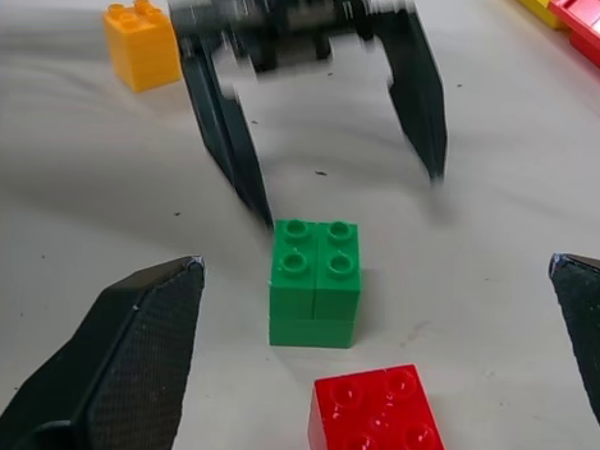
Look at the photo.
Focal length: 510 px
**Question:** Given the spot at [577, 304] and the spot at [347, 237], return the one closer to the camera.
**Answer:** the spot at [577, 304]

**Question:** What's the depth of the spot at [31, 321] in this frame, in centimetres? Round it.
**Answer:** ~19 centimetres

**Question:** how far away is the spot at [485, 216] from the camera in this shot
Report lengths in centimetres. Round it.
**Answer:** ~24 centimetres

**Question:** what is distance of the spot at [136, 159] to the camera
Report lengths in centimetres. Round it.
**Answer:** ~26 centimetres

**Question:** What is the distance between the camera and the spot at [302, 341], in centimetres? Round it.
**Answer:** ~19 centimetres

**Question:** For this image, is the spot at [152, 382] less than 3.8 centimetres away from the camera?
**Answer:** no

